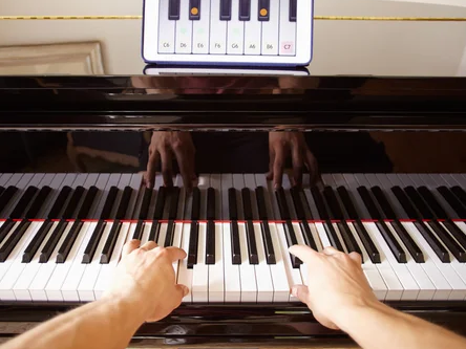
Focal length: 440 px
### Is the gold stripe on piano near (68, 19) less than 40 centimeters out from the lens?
no

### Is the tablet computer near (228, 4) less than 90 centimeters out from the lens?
yes

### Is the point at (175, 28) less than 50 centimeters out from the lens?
no

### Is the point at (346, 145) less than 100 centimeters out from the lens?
yes

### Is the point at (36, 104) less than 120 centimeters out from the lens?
yes

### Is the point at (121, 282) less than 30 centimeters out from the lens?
no

